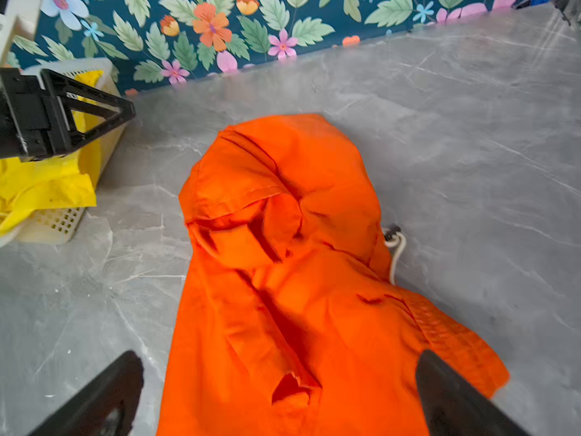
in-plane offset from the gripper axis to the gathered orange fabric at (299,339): 29 mm right, 165 mm down
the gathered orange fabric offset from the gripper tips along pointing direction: 142 mm
